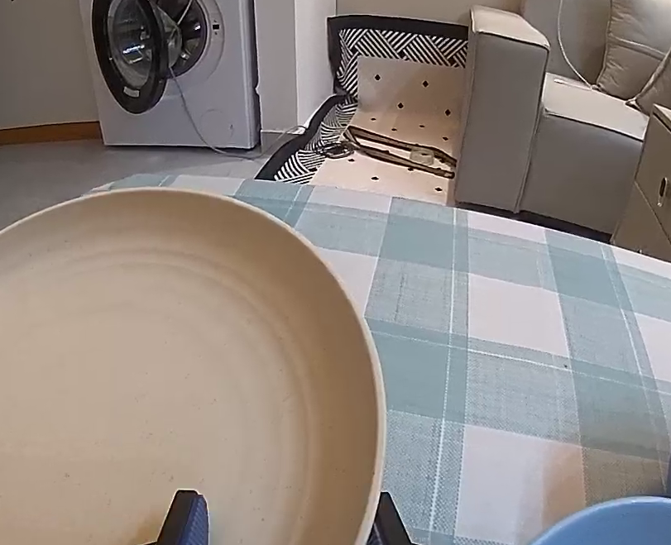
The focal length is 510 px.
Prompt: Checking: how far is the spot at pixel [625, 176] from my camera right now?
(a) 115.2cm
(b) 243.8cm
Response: (a) 115.2cm

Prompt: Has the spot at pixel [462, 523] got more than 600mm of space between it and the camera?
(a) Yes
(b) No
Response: (b) No

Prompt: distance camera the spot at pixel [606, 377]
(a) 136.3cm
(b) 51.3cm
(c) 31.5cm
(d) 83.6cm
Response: (c) 31.5cm

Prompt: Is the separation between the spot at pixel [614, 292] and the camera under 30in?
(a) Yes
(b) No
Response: (a) Yes

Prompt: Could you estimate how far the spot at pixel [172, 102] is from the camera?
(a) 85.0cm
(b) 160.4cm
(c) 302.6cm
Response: (b) 160.4cm

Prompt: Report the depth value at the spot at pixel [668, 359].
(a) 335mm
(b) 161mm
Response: (a) 335mm

